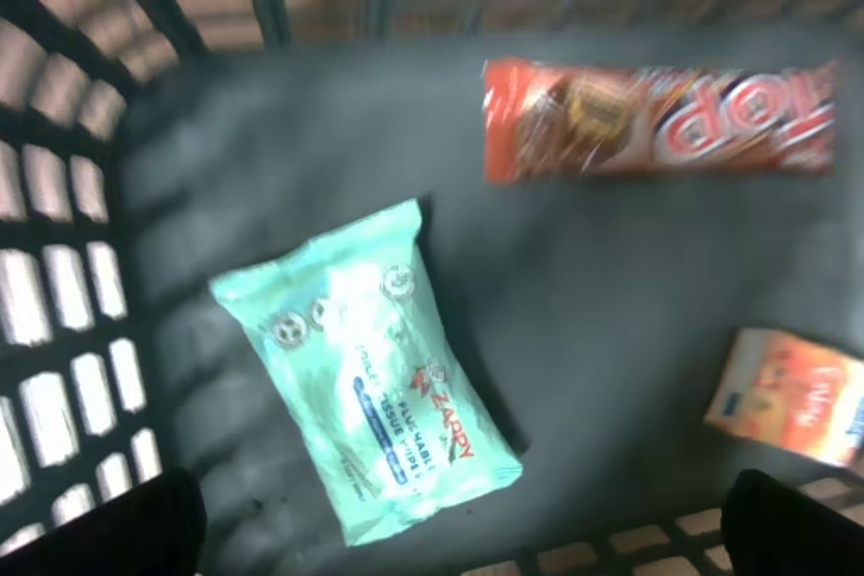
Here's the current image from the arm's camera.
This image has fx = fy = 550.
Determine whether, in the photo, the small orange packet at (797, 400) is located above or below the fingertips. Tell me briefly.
In the photo, the small orange packet at (797, 400) is above the fingertips.
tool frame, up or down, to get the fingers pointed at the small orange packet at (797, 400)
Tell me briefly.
It's down.
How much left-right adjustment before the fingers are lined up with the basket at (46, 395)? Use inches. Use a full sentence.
Measured left/right from the fingertips, the basket at (46, 395) sits 4.7 in left.
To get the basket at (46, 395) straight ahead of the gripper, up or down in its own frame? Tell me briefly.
It's down in the gripper's frame.
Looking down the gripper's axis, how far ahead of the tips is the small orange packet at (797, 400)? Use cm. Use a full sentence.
Ignoring sideways offset, the small orange packet at (797, 400) is ahead of the fingertips along the gripper's axis by 14.1 cm.
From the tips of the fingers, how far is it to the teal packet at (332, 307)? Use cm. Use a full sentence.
Right now, the teal packet at (332, 307) is 13.3 cm from the gripper tips.
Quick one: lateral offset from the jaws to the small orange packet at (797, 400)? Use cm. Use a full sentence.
The sideways correction needed to align the end effector with the small orange packet at (797, 400) is 15.9 cm right.
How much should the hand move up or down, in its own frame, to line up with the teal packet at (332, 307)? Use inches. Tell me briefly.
It's 0.9 in down in the gripper's frame.
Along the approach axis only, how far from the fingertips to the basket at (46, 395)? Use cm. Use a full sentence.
Depth-wise, along the approach, the basket at (46, 395) lies in front of the fingers by 6.0 cm.
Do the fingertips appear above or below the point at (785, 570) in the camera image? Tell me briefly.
The fingertips appear above the point at (785, 570) in the camera image.
